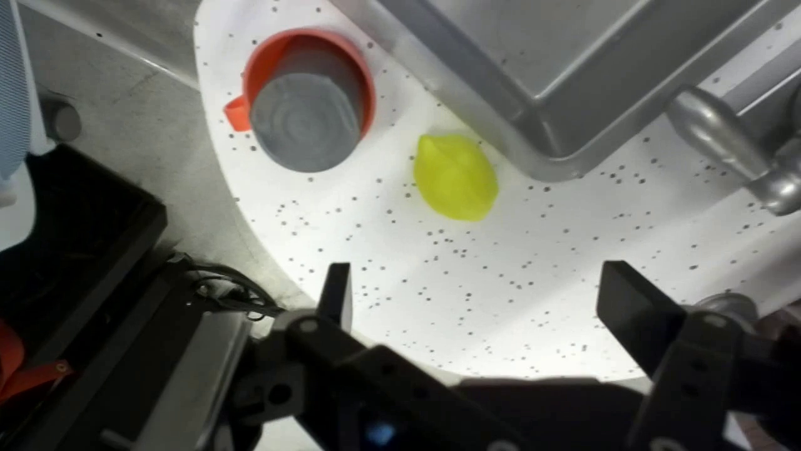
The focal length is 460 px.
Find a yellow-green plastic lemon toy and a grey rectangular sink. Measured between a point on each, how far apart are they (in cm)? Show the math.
Yellow-green plastic lemon toy: at (456, 178), depth ≈ 22.4 cm
Grey rectangular sink: at (450, 72), depth ≈ 22.2 cm
Difference in the image plane ≈ 5.2 cm
Depth difference = 22.4 − 22.2 = 0.2 cm
Straight-line distance = √(difference in the image plane² + depth difference²) = √(5.2² + 0.2²) = 5.2 cm
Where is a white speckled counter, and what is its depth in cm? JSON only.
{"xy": [475, 313], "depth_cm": 31.8}
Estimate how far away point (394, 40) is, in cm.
21.6
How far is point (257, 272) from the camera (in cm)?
106.7
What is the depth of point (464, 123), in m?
0.241
